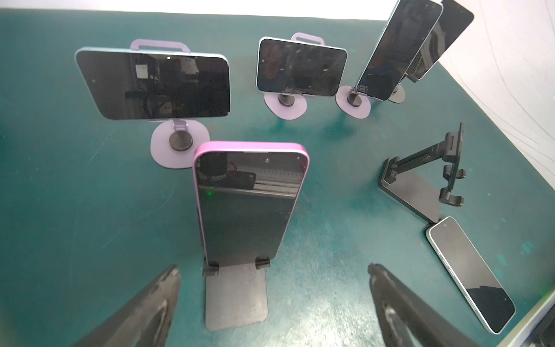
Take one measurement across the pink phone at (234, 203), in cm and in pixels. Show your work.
Actual size ~ 7.0 cm
Edges: (197, 203), (294, 205)
Apparent size = sqrt((294 - 197)**2 + (205 - 203)**2) = 97 px
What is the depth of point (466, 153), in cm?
44.4
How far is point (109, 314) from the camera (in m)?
0.203
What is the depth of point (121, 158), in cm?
27.1
